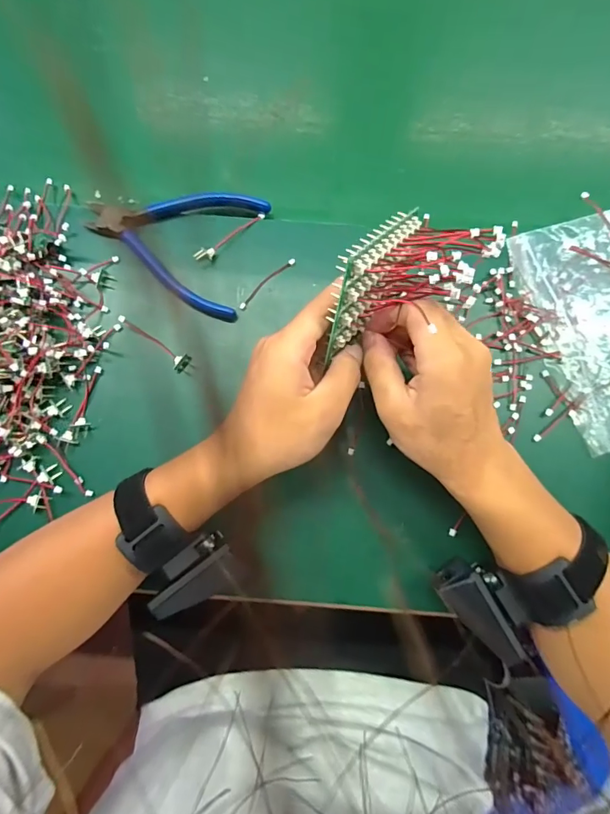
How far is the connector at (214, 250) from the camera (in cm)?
35.1
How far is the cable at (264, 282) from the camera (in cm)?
34.9
